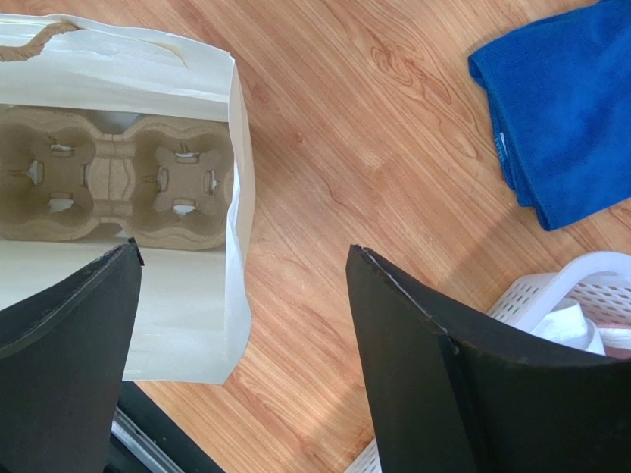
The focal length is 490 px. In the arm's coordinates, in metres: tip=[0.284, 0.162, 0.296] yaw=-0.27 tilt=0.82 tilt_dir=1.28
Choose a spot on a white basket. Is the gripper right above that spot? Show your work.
White basket: at (626, 296)
Spot straight below the gripper: (239, 198)
Error right in the image ≈ 0.280 m
Error up in the image ≈ -0.069 m
Image right, in the arm's axes = (cos(yaw), sin(yaw)) = (cos(-0.27), sin(-0.27)) = (0.964, -0.267)
Image up, in the arm's axes = (-sin(yaw), cos(yaw)) = (0.267, 0.964)
Move = error right · image right + error up · image up = 0.280 · (0.964, -0.267) + (-0.069) · (0.267, 0.964) = (0.251, -0.141) m
Goal = tip + move = (0.284, 0.162) + (0.251, -0.141) = (0.535, 0.021) m
Distance to move = √(0.251² + (-0.141)²) = 0.288 m
Lined up (within 0.02 m)? 0.288 ≥ 0.02, so no
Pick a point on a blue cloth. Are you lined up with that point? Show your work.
Blue cloth: at (582, 76)
Spot straight below the gripper: (239, 198)
Error right in the image ≈ 0.271 m
Error up in the image ≈ 0.097 m
Image right, in the arm's axes = (cos(yaw), sin(yaw)) = (cos(-0.27), sin(-0.27)) = (0.964, -0.267)
Image up, in the arm's axes = (-sin(yaw), cos(yaw)) = (0.267, 0.964)
Move = error right · image right + error up · image up = 0.271 · (0.964, -0.267) + 0.097 · (0.267, 0.964) = (0.287, 0.021) m
Goal = tip + move = (0.284, 0.162) + (0.287, 0.021) = (0.571, 0.183) m
Distance to move = √(0.287² + 0.021²) = 0.288 m
Lined up (within 0.02 m)? 0.288 ≥ 0.02, so no
